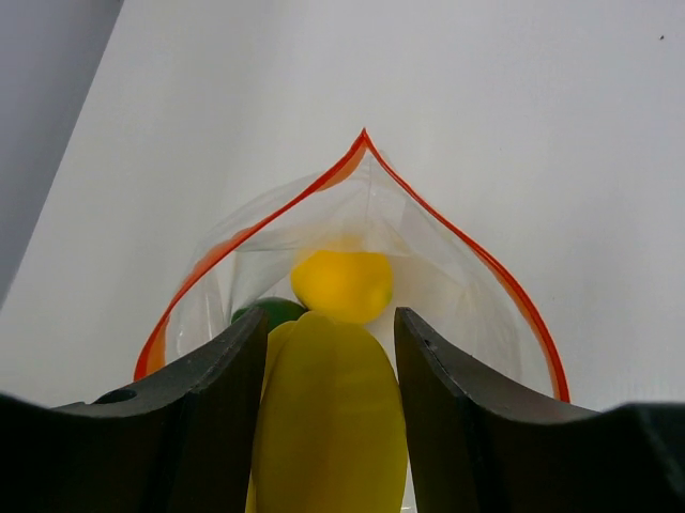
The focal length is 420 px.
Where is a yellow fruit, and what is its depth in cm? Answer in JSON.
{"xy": [344, 285], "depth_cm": 28.8}
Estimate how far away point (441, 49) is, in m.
0.386
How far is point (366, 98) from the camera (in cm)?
39.8
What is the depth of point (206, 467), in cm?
7.7
